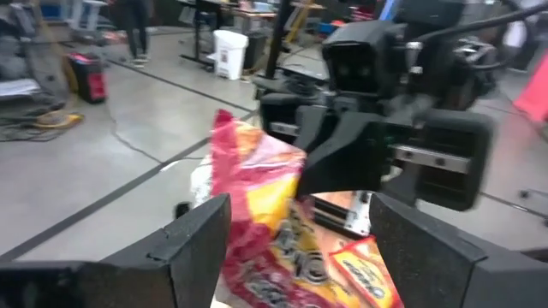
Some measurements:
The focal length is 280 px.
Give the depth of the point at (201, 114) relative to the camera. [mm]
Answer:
3140 millimetres
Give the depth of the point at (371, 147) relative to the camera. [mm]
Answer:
190 millimetres
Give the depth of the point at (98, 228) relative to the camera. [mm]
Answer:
1602 millimetres
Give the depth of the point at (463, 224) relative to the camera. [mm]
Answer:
2142 millimetres
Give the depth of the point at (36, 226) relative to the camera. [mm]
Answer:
1557 millimetres
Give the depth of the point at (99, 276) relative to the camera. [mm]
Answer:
39 millimetres
